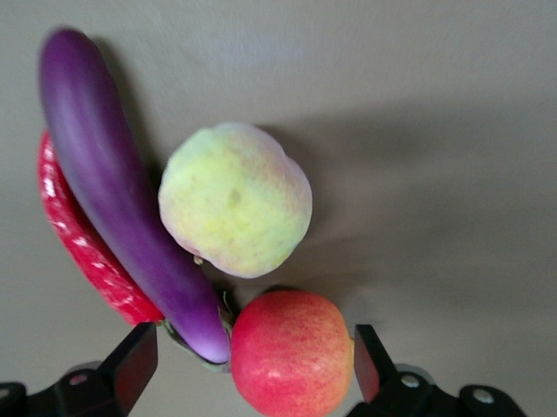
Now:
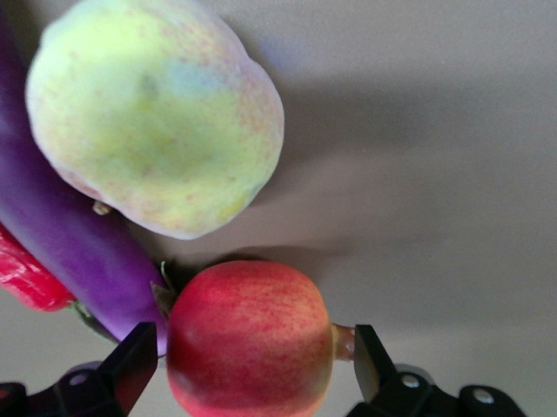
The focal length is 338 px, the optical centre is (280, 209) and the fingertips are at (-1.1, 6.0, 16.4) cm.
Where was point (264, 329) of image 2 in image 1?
[301, 339]
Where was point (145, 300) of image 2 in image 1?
[214, 320]
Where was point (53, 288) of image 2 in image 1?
[150, 311]
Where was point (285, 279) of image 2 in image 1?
[315, 304]
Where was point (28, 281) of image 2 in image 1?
[133, 306]
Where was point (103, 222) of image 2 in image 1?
[187, 265]
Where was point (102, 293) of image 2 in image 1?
[185, 315]
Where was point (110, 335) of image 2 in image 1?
[188, 346]
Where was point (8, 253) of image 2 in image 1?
[122, 286]
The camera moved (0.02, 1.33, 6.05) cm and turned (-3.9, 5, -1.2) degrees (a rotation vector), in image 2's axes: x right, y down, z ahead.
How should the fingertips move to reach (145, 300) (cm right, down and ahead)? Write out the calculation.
Match in image 1: (214, 320)
Lens distortion: small
Without the rotation = (214, 320) rotated by (3.9, -5, 1.2) degrees = (182, 295)
Shift in x = 182 - 145 = 37 px
Pixels from centre = 182 - 280 = -98 px
Depth = (focal length × move right - pixels from centre × move ahead) / shift = (338 × 0.02 - (-98) × 6.05) / 37 = (6.76 - (-592.9)) / 37 = 599.66 / 37 = 16.2 cm
Right of the camera = (x - centre x) × depth / focal length = (145 - 280) × 16.2 / 338 = -6.5 cm
Down from the camera = (y - centre y) × depth / focal length = (300 - 209) × 16.2 / 338 = 4.4 cm
From the fingertips = (right, down, depth) - fingertips = (-6.5, 4.4, 16.2) - (-1.1, 6.0, 16.4) = (-5.4, -1.6, -0.2) cm
Is that point where the fingertips would close? no
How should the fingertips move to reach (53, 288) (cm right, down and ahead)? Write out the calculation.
Match in image 1: (150, 311)
Lens distortion: small
Without the rotation = (150, 311) rotated by (3.9, -5, 1.2) degrees = (116, 287)
Shift in x = 116 - 53 = 63 px
Pixels from centre = 116 - 280 = -164 px
Depth = (focal length × move right - pixels from centre × move ahead) / shift = (338 × 0.02 - (-164) × 6.05) / 63 = (6.76 - (-992.2)) / 63 = 998.96 / 63 = 15.9 cm
Right of the camera = (x - centre x) × depth / focal length = (53 - 280) × 15.9 / 338 = -10.7 cm
Down from the camera = (y - centre y) × depth / focal length = (288 - 209) × 15.9 / 338 = 3.7 cm
From the fingertips = (right, down, depth) - fingertips = (-10.7, 3.7, 15.9) - (-1.1, 6.0, 16.4) = (-9.6, -2.3, -0.5) cm
Is that point where the fingertips would close? no
